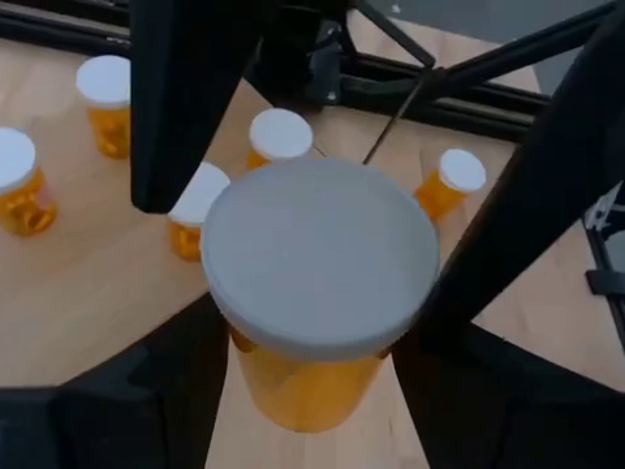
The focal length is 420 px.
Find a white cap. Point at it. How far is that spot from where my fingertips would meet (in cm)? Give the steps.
Where the fingertips would meet: at (315, 312), depth ~ 11.0 cm
White cap: at (320, 241), depth ~ 8.0 cm
Forward = object depth - fingertip depth = 8.0 - 11.0 = -3.0 cm
Right of the fingertips ~ -0.2 cm
Down from the fingertips ~ -1.8 cm
Straight-line distance = sqrt(forward**2 + right**2 + down**2) = sqrt((-3.0)**2 + (-0.2)**2 + (-1.8)**2) = 3.5 cm
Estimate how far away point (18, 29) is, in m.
0.43
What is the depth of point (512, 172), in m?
0.06
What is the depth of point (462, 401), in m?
0.07
